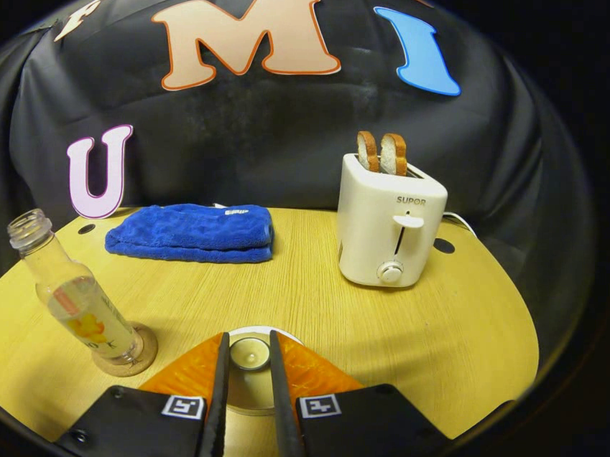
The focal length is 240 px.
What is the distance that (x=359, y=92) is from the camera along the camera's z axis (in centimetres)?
39.6

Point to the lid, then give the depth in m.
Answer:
(250, 353), 0.120 m

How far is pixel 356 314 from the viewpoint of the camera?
27.0 cm

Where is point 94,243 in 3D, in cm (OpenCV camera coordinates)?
(-47.6, 3.3, 36.6)

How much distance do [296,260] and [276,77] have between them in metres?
0.416

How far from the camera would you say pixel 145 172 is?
20.17 inches

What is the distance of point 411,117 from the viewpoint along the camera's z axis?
16.14 inches

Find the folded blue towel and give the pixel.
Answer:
(192, 233)

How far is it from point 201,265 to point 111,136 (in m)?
0.531

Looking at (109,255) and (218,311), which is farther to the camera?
(109,255)

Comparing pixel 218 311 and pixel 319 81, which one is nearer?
pixel 218 311

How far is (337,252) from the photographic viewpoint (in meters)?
0.400

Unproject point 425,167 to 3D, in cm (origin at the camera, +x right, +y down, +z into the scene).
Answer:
(28.1, -15.5, 45.7)

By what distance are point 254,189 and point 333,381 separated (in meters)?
0.510

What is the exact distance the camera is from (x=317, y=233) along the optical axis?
18.01 inches

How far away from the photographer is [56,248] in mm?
94

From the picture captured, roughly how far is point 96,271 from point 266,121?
0.490 metres

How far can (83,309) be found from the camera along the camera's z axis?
0.351 ft

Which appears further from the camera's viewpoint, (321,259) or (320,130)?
(320,130)
